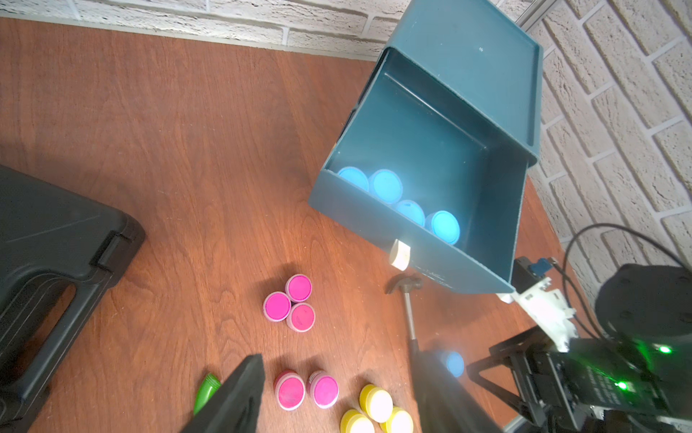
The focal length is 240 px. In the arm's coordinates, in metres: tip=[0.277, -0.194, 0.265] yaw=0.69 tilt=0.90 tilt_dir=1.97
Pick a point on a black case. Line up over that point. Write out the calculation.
Black case: pixel (68, 239)
Going straight down, the gripper lands at: (274, 335)
Error right in the image ≈ -0.202 m
Error up in the image ≈ 0.081 m
Image right, in the arm's axes = (cos(yaw), sin(yaw)) = (cos(0.69), sin(0.69)) = (0.771, 0.637)
Image up, in the arm's axes = (-sin(yaw), cos(yaw)) = (-0.637, 0.771)
Move = error right · image right + error up · image up = -0.202 · (0.771, 0.637) + 0.081 · (-0.637, 0.771) = (-0.207, -0.066) m
Goal = tip + move = (0.277, -0.194) + (-0.207, -0.066) = (0.070, -0.260) m
Length of the move = √((-0.207)² + (-0.066)²) = 0.217 m
Lined up before the move (within 0.02 m)? 0.217 ≥ 0.02, so no
